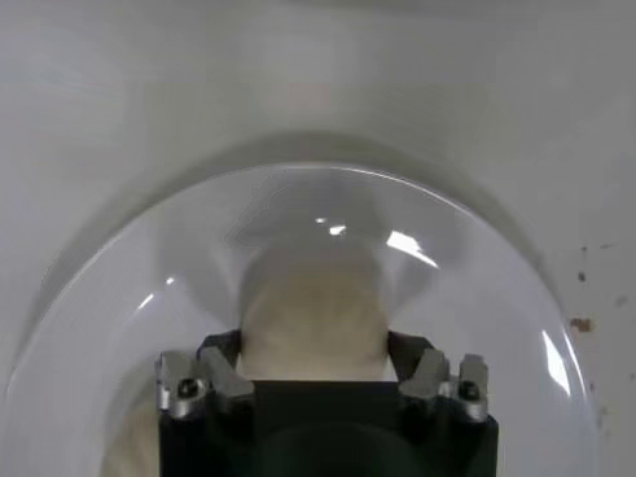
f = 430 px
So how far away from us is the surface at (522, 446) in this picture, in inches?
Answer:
10.2
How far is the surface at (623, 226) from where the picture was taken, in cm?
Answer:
27.8
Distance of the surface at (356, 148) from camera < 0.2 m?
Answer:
No.
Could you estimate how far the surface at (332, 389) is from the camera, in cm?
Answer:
15.9
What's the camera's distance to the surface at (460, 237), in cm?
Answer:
24.3
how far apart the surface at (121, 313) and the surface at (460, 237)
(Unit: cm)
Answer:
18.8
